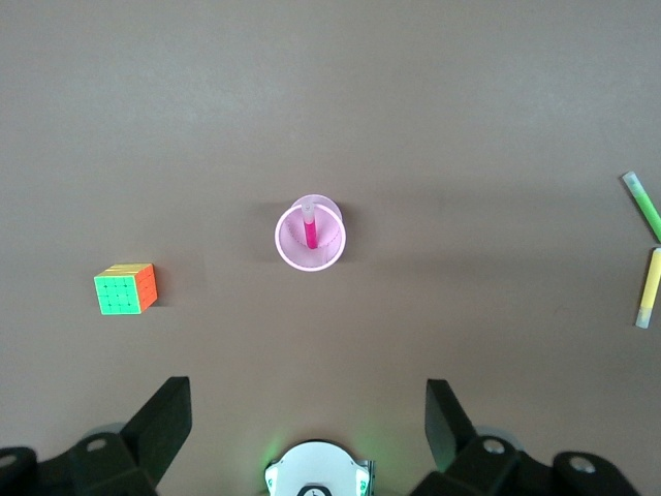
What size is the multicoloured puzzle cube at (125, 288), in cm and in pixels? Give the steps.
Physical size: about 7.8 cm
Endpoints: (124, 263), (126, 313)
Size in the image = sqrt((126 - 124)^2 + (313 - 263)^2) = 50 px
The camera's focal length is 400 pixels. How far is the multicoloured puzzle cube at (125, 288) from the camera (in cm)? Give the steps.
Distance = focal length * physical size / size in the image = 400 * 7.8 / 50 = 62.4 cm
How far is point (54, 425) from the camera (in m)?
0.706
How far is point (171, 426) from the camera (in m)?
0.134
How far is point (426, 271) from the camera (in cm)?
62.3
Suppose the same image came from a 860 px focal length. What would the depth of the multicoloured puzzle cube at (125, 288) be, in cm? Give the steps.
Distance = focal length * physical size / size in the image = 860 * 7.8 / 50 = 134.2 cm
